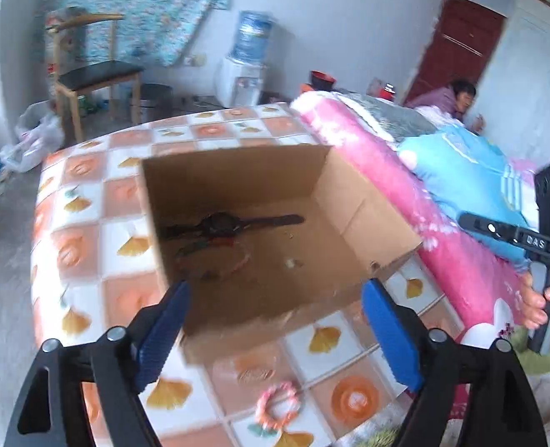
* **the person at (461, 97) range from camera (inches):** 55.9
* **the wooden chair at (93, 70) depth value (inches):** 36.1
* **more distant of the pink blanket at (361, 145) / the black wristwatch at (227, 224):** pink blanket
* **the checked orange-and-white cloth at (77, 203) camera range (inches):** 13.3
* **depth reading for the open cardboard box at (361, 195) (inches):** 15.2
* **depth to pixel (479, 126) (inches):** 59.5
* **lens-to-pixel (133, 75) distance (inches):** 39.3
